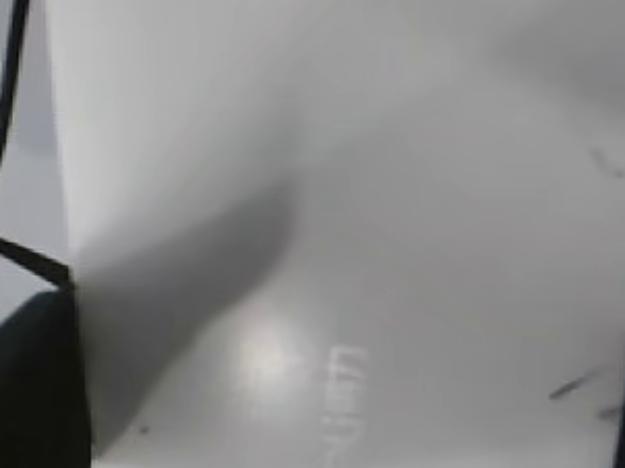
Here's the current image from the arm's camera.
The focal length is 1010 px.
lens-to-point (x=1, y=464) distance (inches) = 3.8
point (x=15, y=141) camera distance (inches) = 5.6
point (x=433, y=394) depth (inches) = 4.3
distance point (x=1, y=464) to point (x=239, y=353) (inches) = 1.0
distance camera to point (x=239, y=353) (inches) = 4.3
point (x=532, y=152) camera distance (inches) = 3.8
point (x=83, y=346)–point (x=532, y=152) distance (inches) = 2.1
